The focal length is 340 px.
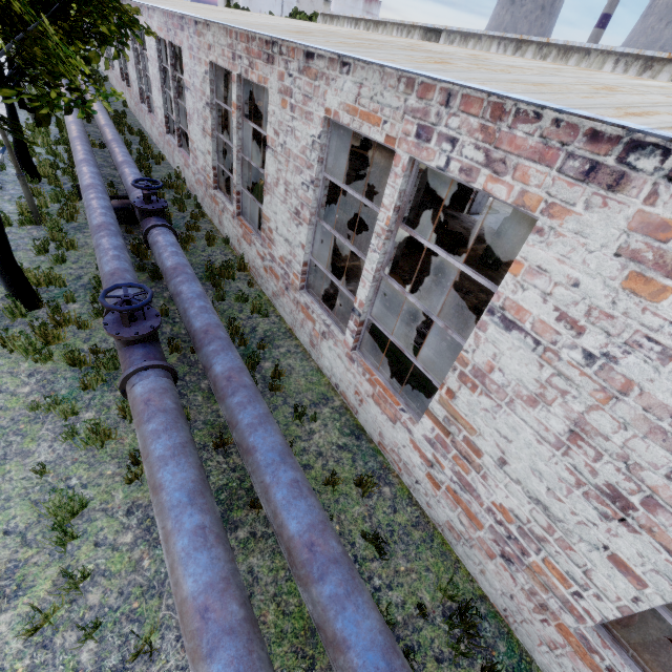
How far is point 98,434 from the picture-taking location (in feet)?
15.5

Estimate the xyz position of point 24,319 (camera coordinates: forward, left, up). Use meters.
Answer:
(6.49, 6.02, 0.31)

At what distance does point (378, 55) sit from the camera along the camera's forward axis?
4.46 m

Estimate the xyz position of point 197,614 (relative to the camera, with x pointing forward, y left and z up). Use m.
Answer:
(2.82, 1.16, -2.34)

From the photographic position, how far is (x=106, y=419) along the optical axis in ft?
17.3

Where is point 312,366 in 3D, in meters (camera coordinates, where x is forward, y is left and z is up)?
(7.02, 0.49, -0.65)

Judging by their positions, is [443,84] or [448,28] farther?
[448,28]

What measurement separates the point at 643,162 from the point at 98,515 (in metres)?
6.53

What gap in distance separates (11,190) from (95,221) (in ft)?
18.8

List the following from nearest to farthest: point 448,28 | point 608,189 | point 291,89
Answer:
1. point 608,189
2. point 291,89
3. point 448,28

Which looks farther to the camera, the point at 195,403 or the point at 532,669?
the point at 195,403

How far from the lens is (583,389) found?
2.92 meters

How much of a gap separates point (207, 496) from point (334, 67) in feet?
18.6

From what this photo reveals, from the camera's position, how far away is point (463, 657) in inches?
155

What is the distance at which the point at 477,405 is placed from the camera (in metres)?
3.90

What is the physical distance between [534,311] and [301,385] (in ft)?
14.6

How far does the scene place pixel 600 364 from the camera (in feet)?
9.11

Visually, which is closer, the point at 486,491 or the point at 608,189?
the point at 608,189

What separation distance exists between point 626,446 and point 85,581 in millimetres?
5629

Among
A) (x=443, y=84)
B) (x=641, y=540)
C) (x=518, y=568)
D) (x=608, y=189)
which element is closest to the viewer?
(x=608, y=189)

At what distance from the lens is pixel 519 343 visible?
331cm

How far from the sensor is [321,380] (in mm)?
6777

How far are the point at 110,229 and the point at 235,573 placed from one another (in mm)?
7144
